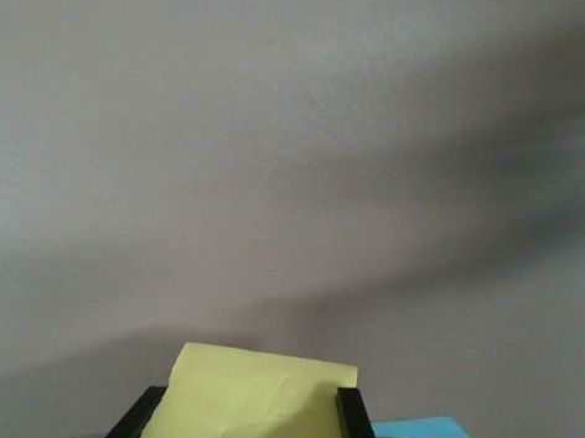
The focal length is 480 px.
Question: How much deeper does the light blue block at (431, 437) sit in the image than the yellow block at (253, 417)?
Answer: around 12.9 cm

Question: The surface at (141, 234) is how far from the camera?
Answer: around 23.8 cm

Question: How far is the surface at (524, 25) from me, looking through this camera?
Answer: around 26.5 cm

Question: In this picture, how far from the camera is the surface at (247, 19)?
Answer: around 23.8 cm

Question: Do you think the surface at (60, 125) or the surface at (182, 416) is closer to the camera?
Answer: the surface at (182, 416)

